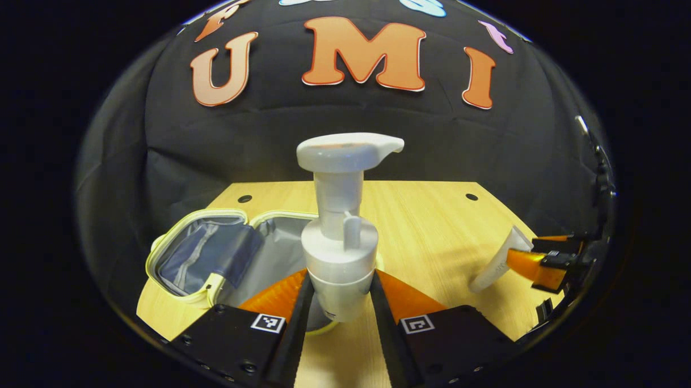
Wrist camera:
Check the photo: how much farther is the point at (228, 272) than the white pump bottle at (338, 256)?
(1) 6.2 in (2) 9.1 in
Answer: (1)
Depth reading at the point at (299, 276)?
(1) 3.1 in (2) 5.0 in
Answer: (2)
Need to know if the point at (467, 284) is further from the camera than the point at (326, 277).
(1) Yes (2) No
Answer: (1)
What's the distance from my viewpoint to the point at (220, 281)?
(1) 5.9 in (2) 8.6 in
Answer: (2)
Range to the point at (311, 77)?
(1) 31.4 in (2) 17.2 in
Answer: (2)
